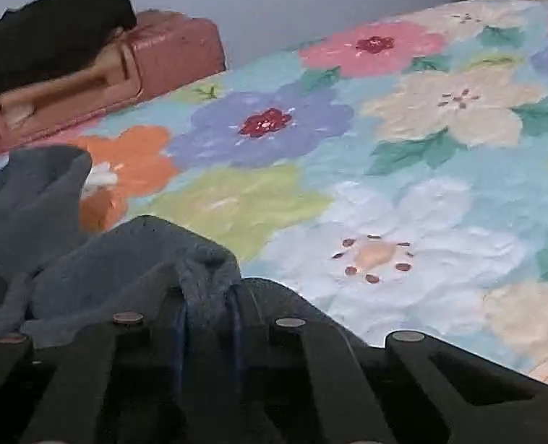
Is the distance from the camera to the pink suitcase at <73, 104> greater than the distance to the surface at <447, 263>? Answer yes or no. Yes
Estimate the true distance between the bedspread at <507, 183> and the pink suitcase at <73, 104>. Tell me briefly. Straight line: 48.4 centimetres.
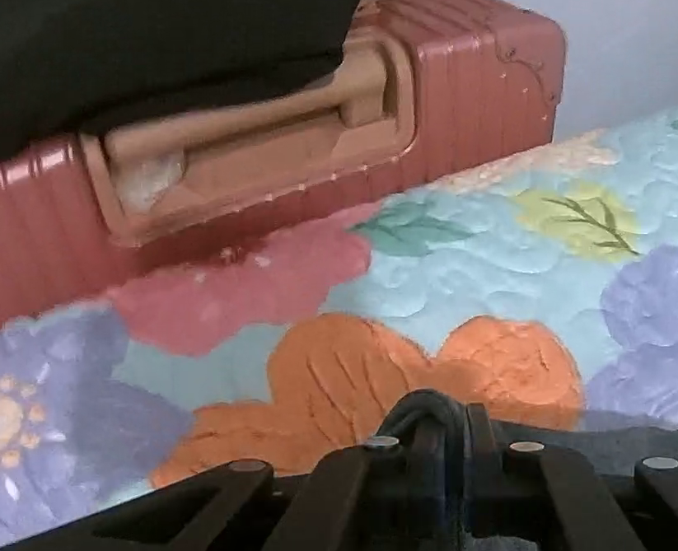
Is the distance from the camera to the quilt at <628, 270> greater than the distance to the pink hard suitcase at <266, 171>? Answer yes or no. No
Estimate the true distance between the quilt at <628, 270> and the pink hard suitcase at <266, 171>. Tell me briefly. Straight line: 19.2 centimetres.
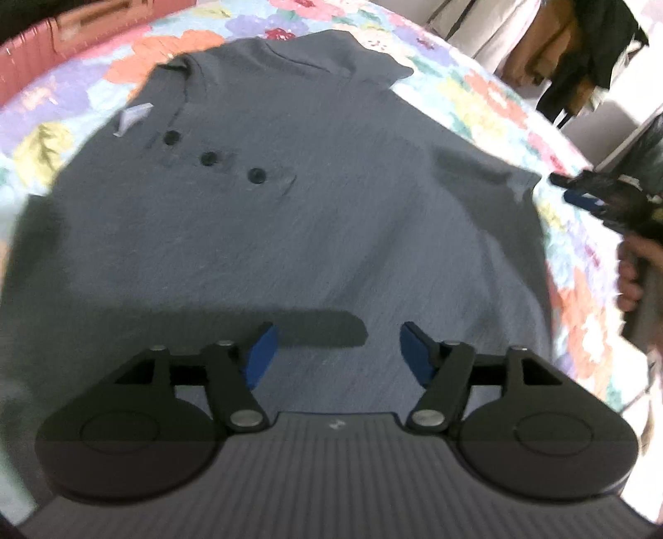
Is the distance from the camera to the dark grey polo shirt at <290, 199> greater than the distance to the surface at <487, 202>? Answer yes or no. No
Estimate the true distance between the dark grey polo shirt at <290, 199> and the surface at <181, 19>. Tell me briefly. Straight line: 35.3 centimetres.
